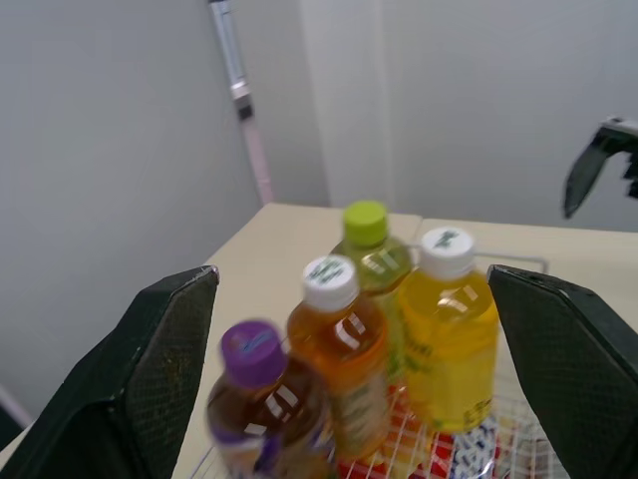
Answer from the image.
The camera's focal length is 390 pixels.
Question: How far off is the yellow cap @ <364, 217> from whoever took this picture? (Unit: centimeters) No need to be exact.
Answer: 26 cm.

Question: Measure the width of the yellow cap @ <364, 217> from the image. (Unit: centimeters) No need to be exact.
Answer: About 3 cm.

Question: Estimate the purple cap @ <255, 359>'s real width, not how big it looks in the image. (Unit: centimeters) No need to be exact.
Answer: Around 3 cm, I'd say.

